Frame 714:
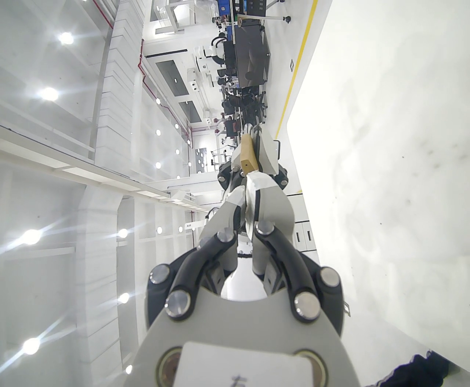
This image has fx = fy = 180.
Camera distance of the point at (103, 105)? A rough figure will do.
3.7 m
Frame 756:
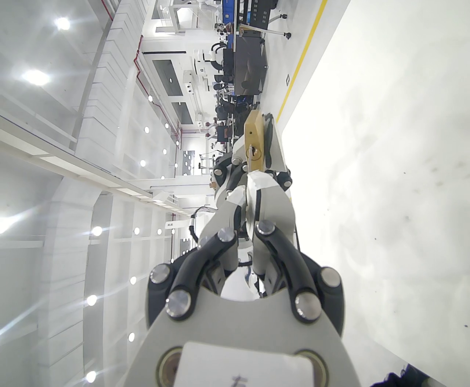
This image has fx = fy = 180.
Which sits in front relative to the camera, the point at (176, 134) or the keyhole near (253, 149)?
The keyhole near (253, 149)
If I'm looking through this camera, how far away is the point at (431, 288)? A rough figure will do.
0.2 m
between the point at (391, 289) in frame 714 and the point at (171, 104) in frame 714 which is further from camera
The point at (171, 104) in frame 714
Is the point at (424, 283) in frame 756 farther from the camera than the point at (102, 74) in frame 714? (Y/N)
N
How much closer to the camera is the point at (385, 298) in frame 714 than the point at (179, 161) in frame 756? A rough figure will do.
5.8 m
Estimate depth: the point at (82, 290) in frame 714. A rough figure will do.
3.0 m
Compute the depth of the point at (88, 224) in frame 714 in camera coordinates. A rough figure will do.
3.3 m
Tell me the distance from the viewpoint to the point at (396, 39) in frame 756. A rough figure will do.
0.2 m
